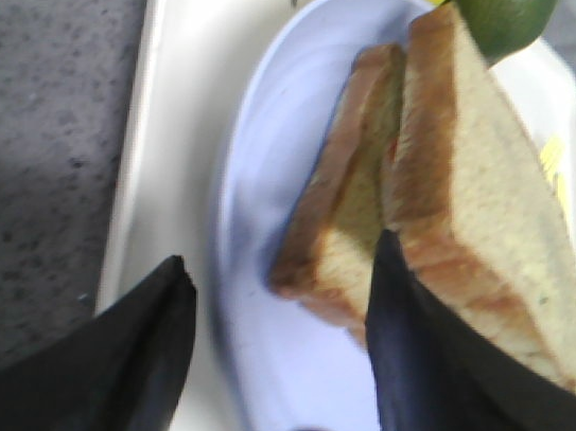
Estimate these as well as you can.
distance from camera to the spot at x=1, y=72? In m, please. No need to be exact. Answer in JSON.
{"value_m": 0.13}
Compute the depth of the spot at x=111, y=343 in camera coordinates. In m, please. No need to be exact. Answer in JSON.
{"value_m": 0.08}
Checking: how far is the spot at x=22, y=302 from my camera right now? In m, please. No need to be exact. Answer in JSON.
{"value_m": 0.13}
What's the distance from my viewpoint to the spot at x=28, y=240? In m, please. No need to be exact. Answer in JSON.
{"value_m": 0.13}
